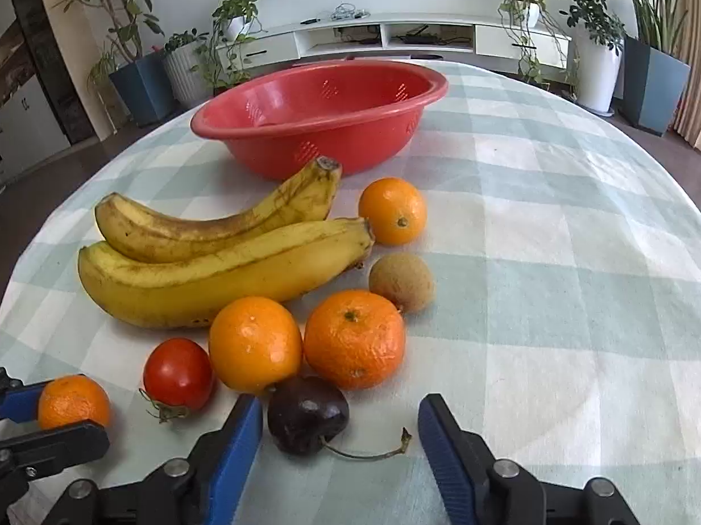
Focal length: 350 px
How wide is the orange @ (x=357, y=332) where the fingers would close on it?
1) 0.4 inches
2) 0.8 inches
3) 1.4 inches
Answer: 3) 1.4 inches
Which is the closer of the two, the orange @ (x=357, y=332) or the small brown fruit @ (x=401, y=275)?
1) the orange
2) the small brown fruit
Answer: 1) the orange
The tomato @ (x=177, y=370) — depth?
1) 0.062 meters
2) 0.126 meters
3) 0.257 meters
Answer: 2) 0.126 meters
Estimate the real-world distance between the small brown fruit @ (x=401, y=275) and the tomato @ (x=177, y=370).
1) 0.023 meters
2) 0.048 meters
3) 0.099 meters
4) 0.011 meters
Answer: 3) 0.099 meters
